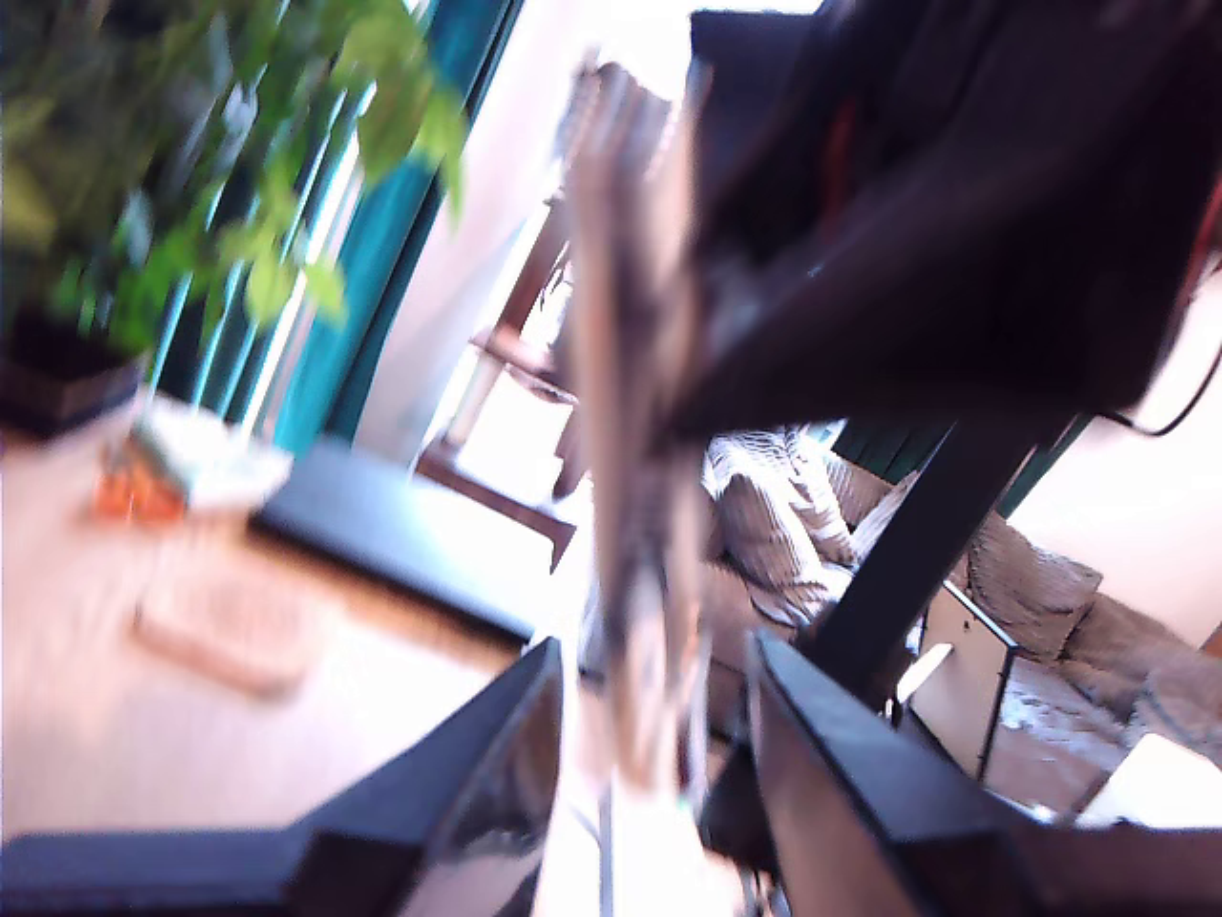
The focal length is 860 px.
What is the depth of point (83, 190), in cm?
49.8
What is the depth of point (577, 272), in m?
0.09
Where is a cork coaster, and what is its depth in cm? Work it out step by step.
Position in the image: (243, 629)
Endpoints: (150, 587), (315, 659)
Span in the image = sqrt((315 - 150)**2 + (659 - 587)**2) = 180 px
Actual span ~ 10.2 cm
Depth = focal length * actual span / span in the image = 860 * 10.2 / 180 = 48.7 cm
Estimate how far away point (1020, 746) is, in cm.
280.4
